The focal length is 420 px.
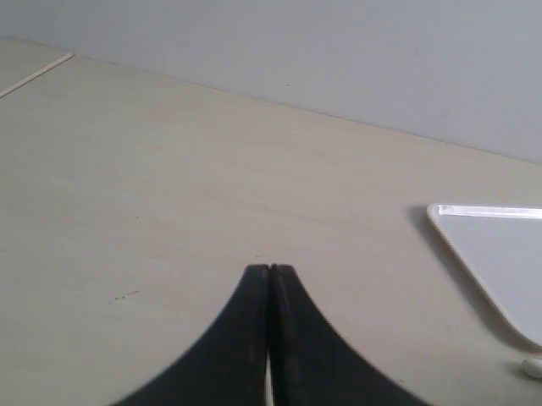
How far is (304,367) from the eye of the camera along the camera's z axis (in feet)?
0.23

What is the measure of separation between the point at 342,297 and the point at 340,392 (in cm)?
31.2

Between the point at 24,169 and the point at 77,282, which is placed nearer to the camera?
the point at 77,282

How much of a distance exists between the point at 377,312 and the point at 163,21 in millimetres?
510

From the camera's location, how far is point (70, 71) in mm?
628

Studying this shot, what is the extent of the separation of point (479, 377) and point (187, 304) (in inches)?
9.09

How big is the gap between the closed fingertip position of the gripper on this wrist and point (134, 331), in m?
0.22

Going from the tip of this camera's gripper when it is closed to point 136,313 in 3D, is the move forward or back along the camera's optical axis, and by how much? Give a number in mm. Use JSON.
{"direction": "forward", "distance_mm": 191}

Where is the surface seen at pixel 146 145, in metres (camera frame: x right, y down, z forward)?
(-0.146, -0.046, 0.499)

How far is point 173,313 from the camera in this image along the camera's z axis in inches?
12.43

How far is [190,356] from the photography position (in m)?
0.07

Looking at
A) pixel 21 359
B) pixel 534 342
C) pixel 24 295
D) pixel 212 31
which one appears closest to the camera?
pixel 21 359

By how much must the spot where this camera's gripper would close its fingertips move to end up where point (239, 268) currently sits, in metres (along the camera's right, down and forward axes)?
(-0.028, 0.042, 0.246)

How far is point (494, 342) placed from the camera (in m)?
0.35

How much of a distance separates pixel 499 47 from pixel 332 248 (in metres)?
0.40

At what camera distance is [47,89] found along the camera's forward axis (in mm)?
567

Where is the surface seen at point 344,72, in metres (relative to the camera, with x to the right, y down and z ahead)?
(0.114, -0.170, 0.635)

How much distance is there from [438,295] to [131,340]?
0.27 meters

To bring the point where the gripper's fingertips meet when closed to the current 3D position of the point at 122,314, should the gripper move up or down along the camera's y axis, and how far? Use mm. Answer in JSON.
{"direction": "down", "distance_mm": 64}

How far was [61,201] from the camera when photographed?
392 millimetres

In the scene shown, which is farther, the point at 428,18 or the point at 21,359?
the point at 428,18

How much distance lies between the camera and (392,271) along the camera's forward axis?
0.40m

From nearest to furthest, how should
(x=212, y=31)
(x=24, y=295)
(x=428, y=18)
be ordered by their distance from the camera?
1. (x=24, y=295)
2. (x=428, y=18)
3. (x=212, y=31)

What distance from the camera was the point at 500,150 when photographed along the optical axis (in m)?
0.68

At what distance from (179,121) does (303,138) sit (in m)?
0.17

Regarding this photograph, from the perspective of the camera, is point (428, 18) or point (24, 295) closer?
point (24, 295)

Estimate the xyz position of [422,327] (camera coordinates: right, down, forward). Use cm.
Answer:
(12.7, 12.0, 35.1)
